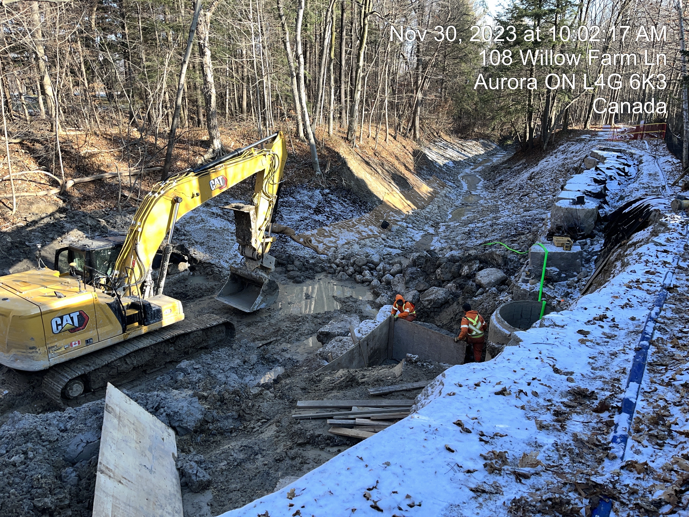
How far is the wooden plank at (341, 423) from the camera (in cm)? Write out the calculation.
Opposite edges: (327, 423), (355, 424)
True span ≈ 36.8 cm
Span in the image = √((355 − 327)² + (424 − 423)²) = 28 px
Focal length ≈ 450 px
Depth = focal length × true span ÷ span in the image = 450 × 36.8 ÷ 28 = 591.4 cm
